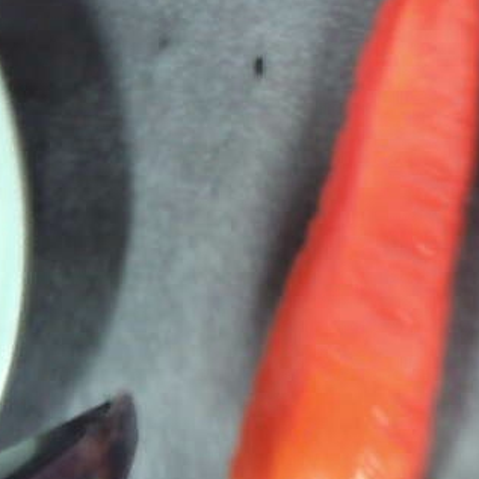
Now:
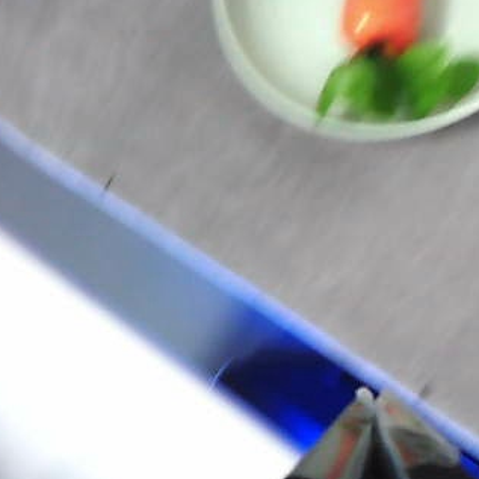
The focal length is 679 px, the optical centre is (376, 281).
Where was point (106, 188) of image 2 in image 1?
out of view
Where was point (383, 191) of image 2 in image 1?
out of view
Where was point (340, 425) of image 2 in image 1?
on the gripper
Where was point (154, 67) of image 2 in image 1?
out of view
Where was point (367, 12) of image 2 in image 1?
out of view
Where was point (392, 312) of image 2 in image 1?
out of view
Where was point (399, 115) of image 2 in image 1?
out of view
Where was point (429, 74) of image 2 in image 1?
out of view
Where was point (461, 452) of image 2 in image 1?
out of view
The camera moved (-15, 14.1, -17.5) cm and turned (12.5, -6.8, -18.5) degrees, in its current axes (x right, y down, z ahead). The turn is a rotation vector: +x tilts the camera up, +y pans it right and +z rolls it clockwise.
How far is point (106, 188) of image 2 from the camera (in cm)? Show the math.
Same point in image 1: out of view, so can't triangulate
Estimated depth ≈ 39.4 cm
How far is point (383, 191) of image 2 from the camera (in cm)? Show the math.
Same point in image 1: out of view, so can't triangulate
Estimated depth ≈ 35.7 cm
